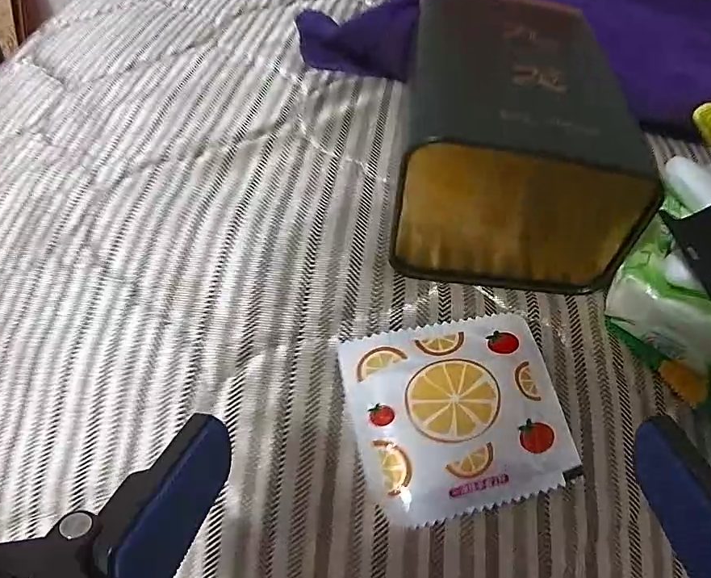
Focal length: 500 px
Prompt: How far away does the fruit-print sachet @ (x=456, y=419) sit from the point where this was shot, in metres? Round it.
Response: 0.14 m

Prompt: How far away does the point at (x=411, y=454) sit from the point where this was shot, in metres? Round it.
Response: 0.14 m

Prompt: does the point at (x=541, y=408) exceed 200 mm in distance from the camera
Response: no

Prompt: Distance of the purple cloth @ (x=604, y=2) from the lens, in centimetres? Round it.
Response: 32 cm

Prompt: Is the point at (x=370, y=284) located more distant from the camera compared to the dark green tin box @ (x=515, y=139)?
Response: yes

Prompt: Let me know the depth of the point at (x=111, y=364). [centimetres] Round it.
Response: 15 cm

